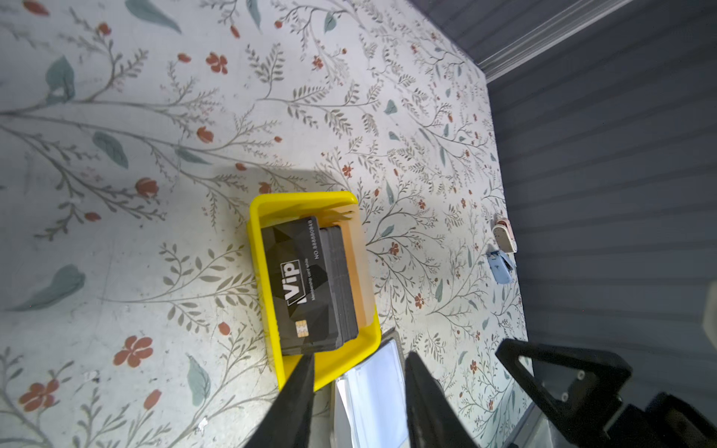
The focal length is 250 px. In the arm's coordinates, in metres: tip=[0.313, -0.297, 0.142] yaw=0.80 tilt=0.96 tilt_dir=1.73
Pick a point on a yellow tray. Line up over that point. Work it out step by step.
Yellow tray: at (280, 207)
Spot straight below the gripper: (244, 332)
Offset right in the picture: about 0.005 m
Offset up in the picture: about 0.084 m
Picture right, in the arm's axes = (cos(yaw), sin(yaw)) = (cos(0.80), sin(0.80)) = (0.697, 0.717)
Picture up, in the arm's axes = (-sin(yaw), cos(yaw)) = (-0.717, 0.697)
Move = offset right * picture right + offset up * picture up = 0.005 * (0.697, 0.717) + 0.084 * (-0.717, 0.697) = (-0.057, 0.062) m
New position = tip + move = (0.313, -0.297) + (-0.057, 0.062) = (0.256, -0.235) m
Distance to move = sqrt((-0.057)^2 + 0.062^2) = 0.084 m
Lined up before the move (within 0.02 m)? 0.084 >= 0.02, so no
